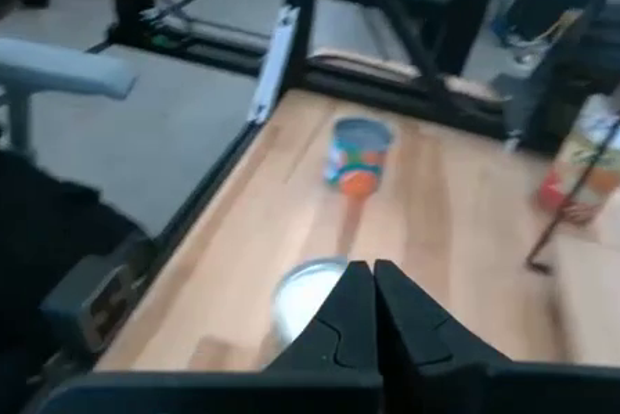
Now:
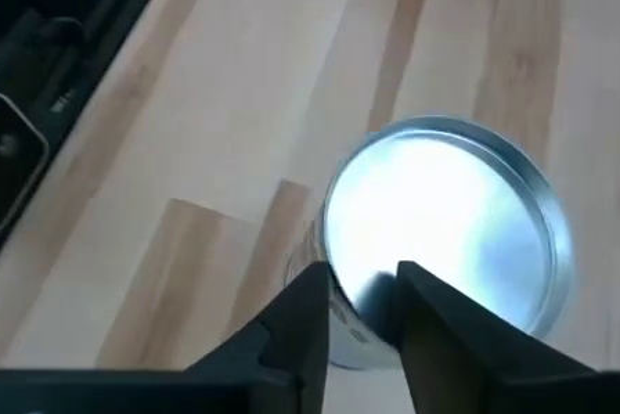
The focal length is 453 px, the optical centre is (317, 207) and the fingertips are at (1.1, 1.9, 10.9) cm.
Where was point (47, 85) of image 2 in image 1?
[133, 272]
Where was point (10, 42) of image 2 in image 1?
[127, 242]
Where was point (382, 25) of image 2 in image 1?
[335, 231]
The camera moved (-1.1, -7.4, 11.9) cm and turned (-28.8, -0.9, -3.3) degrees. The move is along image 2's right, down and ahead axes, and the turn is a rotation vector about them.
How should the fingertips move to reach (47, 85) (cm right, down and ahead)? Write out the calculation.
In image 1: (133, 272)
Lens distortion: small
Corrected for the turn = (133, 272) rotated by (28.8, 0.9, 3.3) degrees = (133, 25)
Parallax in x = 133 - 47 = 86 px
Pixels from centre = 133 - 317 = -184 px
Depth = (focal length × move right - pixels from centre × move ahead) / parallax = (453 × (-1.1) - (-184) × 11.9) / 86 = (-498.3 - (-2189.6)) / 86 = 1691.3 / 86 = 19.7 cm
Right of the camera ≈ -11.9 cm
Down from the camera ≈ -5.4 cm
Offset = (right, down, depth) - fingertips = (-11.9, -5.4, 19.7) - (1.1, 1.9, 10.9) = (-13.0, -7.3, 8.8) cm
Between the fingers? no
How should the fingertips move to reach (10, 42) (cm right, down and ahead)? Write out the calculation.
In image 1: (127, 242)
Lens distortion: small
Corrected for the turn = (127, 242) rotated by (28.8, 0.9, 3.3) degrees = (122, -10)
Parallax in x = 122 - 10 = 112 px
Pixels from centre = 122 - 317 = -195 px
Depth = (focal length × move right - pixels from centre × move ahead) / parallax = (453 × (-1.1) - (-195) × 11.9) / 112 = (-498.3 - (-2320.5)) / 112 = 1822.2 / 112 = 16.3 cm
Right of the camera ≈ -11.3 cm
Down from the camera ≈ -6.0 cm
Offset = (right, down, depth) - fingertips = (-11.3, -6.0, 16.3) - (1.1, 1.9, 10.9) = (-12.4, -7.9, 5.4) cm
Between the fingers? no
